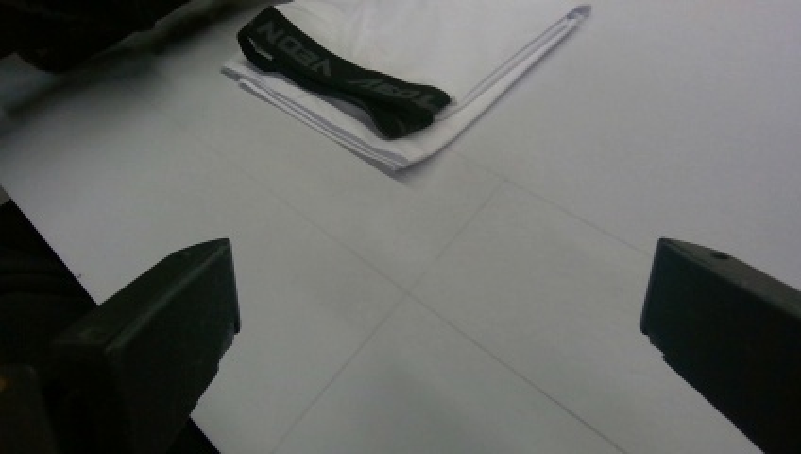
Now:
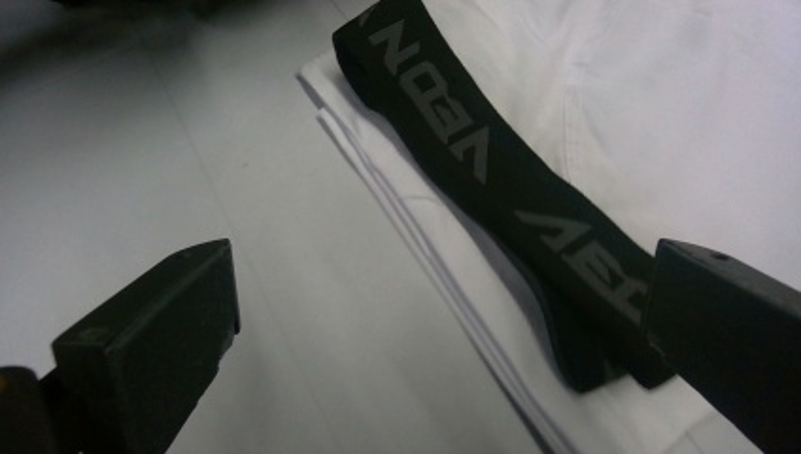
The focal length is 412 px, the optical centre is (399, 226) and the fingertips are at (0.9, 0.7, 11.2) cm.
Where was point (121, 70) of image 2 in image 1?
[110, 93]
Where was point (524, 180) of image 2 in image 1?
[348, 71]
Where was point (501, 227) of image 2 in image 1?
[341, 89]
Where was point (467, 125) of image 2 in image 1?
[317, 59]
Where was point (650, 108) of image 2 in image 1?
[407, 36]
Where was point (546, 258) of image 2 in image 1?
[364, 91]
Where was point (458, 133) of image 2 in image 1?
[313, 62]
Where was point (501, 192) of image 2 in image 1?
[338, 77]
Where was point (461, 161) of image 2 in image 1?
[317, 71]
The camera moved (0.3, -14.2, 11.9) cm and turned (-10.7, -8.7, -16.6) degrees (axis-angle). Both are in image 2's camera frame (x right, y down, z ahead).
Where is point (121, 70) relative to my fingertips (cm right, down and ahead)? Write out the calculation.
Same point in image 1: (110, 93)
Lens distortion: small
Without the rotation = (110, 93) rotated by (10.7, 8.7, 16.6) degrees = (232, -54)
Disparity in y = -54 - 70 = -124 px
Pixels from centre = -54 - 226 = -280 px
Depth = (focal length × move down - pixels from centre × move ahead) / disparity = (412 × (-14.2) - (-280) × 11.9) / (-124) = (-5850.4 - (-3332)) / (-124) = -2518.4 / (-124) = 20.3 cm
Right of the camera ≈ -13.9 cm
Down from the camera ≈ -7.7 cm
Offset = (right, down, depth) - fingertips = (-13.9, -7.7, 20.3) - (0.9, 0.7, 11.2) = (-14.8, -8.4, 9.1) cm
Between the fingers? no
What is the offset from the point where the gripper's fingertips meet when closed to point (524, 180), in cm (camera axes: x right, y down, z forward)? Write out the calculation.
Same point in image 1: (348, 71)
Lens distortion: small
Without the rotation = (348, 71) rotated by (10.7, 8.7, 16.6) degrees = (471, -24)
Disparity in y = -24 - 180 = -204 px
Pixels from centre = -24 - 226 = -250 px
Depth = (focal length × move down - pixels from centre × move ahead) / disparity = (412 × (-14.2) - (-250) × 11.9) / (-204) = (-5850.4 - (-2975)) / (-204) = -2875.4 / (-204) = 14.1 cm
Right of the camera = (x - centre x) × depth / focal length = (524 - 399) × 14.1 / 412 = 4.3 cm
Down from the camera = (y - centre y) × depth / focal length = (180 - 226) × 14.1 / 412 = -1.6 cm
Offset = (right, down, depth) - fingertips = (4.3, -1.6, 14.1) - (0.9, 0.7, 11.2) = (3.4, -2.3, 2.9) cm
Between the fingers? no
